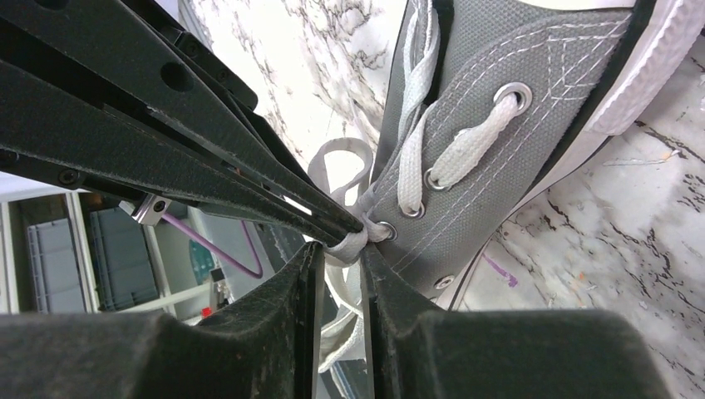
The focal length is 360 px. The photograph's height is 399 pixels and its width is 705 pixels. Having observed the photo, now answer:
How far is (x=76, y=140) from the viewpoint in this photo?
0.095 metres

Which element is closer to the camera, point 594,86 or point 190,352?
point 190,352

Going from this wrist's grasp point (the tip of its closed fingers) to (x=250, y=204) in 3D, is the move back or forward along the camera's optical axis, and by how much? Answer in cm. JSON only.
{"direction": "back", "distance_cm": 3.0}

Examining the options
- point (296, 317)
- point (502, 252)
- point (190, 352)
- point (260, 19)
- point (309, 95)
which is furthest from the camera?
point (260, 19)

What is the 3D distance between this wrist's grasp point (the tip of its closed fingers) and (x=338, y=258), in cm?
0.9

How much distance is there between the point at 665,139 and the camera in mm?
105

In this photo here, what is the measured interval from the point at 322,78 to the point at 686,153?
0.699ft

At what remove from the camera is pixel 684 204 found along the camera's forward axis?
10.5cm

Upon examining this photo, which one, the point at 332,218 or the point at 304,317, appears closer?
the point at 304,317

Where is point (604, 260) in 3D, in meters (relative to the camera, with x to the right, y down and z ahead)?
(0.089, 0.021, 0.128)

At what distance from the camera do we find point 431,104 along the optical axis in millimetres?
109

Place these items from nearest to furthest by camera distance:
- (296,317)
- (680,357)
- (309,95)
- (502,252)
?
(296,317) → (680,357) → (502,252) → (309,95)

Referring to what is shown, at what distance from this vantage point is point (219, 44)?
45.0cm

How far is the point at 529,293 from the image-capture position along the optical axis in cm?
15.7

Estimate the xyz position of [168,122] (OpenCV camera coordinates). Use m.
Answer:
(-0.056, -0.024, 0.108)

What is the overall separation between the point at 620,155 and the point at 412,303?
0.089m

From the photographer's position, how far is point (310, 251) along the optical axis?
127 mm

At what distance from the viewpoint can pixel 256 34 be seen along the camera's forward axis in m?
0.344

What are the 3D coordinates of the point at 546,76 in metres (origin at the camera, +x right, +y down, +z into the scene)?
(0.048, -0.032, 0.090)

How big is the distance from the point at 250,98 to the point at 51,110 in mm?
90

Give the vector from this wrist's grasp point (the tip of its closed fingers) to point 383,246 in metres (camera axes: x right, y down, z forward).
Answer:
(0.016, -0.002, -0.010)

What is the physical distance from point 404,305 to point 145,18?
5.43 inches

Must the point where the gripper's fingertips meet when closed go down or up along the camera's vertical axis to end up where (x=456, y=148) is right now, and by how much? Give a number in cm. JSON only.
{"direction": "up", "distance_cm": 3.5}

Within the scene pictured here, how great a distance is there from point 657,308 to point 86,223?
2.457 metres

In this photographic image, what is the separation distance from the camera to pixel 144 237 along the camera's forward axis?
2.029 meters

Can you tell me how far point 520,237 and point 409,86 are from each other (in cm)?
8.4
